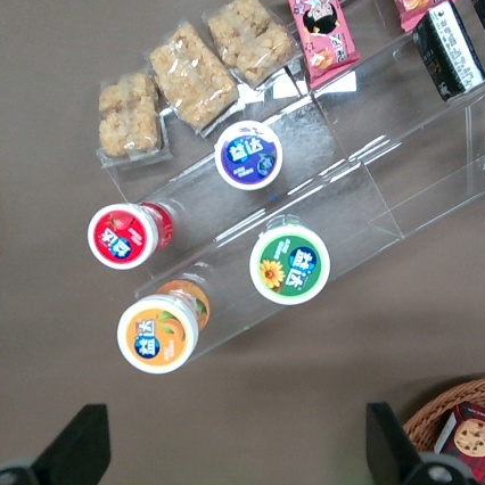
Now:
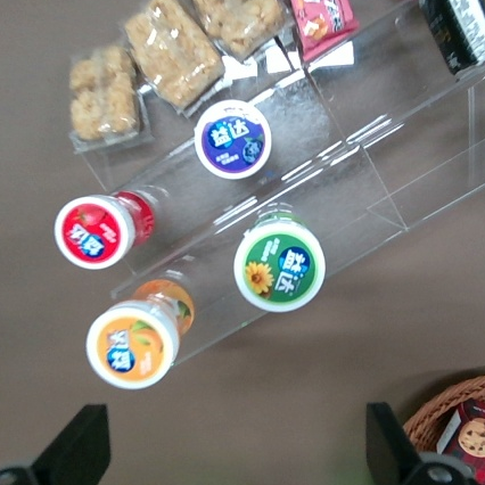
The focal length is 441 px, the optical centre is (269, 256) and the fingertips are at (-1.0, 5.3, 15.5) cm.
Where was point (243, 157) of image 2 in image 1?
[257, 171]
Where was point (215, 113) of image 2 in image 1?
[232, 132]
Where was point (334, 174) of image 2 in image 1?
[337, 188]
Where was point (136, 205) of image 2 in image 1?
[158, 214]
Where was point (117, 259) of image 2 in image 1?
[142, 260]
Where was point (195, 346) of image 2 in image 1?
[211, 341]
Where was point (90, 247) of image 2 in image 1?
[118, 249]
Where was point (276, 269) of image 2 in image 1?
[287, 266]
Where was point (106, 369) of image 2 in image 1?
[133, 355]
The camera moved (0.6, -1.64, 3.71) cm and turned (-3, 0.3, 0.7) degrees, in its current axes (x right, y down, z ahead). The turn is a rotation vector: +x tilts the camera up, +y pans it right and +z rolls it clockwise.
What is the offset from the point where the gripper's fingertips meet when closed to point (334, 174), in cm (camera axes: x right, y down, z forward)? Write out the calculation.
Same point in image 1: (337, 188)
Lens distortion: small
Corrected for the turn = (337, 188) rotated by (3, -0.3, -0.7) degrees = (334, 163)
Disparity in y = 163 - 174 = -11 px
Pixels from centre = 163 - 256 = -93 px
Depth = (focal length × move down - pixels from centre × move ahead) / disparity = (441 × (-1.64) - (-93) × 3.71) / (-11) = (-723.24 - (-345.03)) / (-11) = -378.21 / (-11) = 34.4 cm
Right of the camera = (x - centre x) × depth / focal length = (334 - 269) × 34.4 / 441 = 5.1 cm
Down from the camera = (y - centre y) × depth / focal length = (174 - 256) × 34.4 / 441 = -6.4 cm
Offset = (right, down, depth) - fingertips = (5.1, -6.4, 34.4) - (-1.0, 5.3, 15.5) = (6.1, -11.7, 18.9) cm
Between the fingers? no
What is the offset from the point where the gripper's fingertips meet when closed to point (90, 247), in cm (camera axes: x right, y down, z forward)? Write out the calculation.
Same point in image 1: (118, 249)
Lens distortion: small
Corrected for the turn = (118, 249) rotated by (3, -0.3, -0.7) degrees = (115, 228)
Disparity in x = 115 - 90 = 25 px
Pixels from centre = 115 - 269 = -154 px
Depth = (focal length × move right - pixels from centre × move ahead) / disparity = (441 × 0.6 - (-154) × 3.71) / 25 = (264.6 - (-571.34)) / 25 = 835.94 / 25 = 33.4 cm
Right of the camera = (x - centre x) × depth / focal length = (90 - 269) × 33.4 / 441 = -13.6 cm
Down from the camera = (y - centre y) × depth / focal length = (247 - 256) × 33.4 / 441 = -0.7 cm
Offset = (right, down, depth) - fingertips = (-13.6, -0.7, 33.4) - (-1.0, 5.3, 15.5) = (-12.6, -6.0, 17.9) cm
Between the fingers? no
